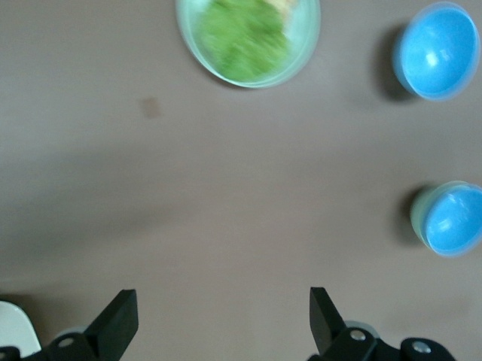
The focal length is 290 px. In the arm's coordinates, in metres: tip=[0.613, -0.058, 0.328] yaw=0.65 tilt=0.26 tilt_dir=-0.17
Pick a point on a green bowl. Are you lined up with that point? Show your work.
Green bowl: at (302, 31)
Where the gripper would land: (200, 168)
Error right in the image ≈ 0.165 m
Error up in the image ≈ 0.207 m
Image right, in the arm's axes = (cos(yaw), sin(yaw)) = (cos(0.65), sin(0.65)) = (0.796, 0.605)
Image up, in the arm's axes = (-sin(yaw), cos(yaw)) = (-0.605, 0.796)
Move = error right * image right + error up * image up = 0.165 * (0.796, 0.605) + 0.207 * (-0.605, 0.796) = (0.006, 0.265) m
Target = tip + move = (0.613, -0.058) + (0.006, 0.265) = (0.619, 0.207) m
Distance to move = sqrt(0.006^2 + 0.265^2) = 0.265 m
Lined up (within 0.02 m)? 0.265 >= 0.02, so no
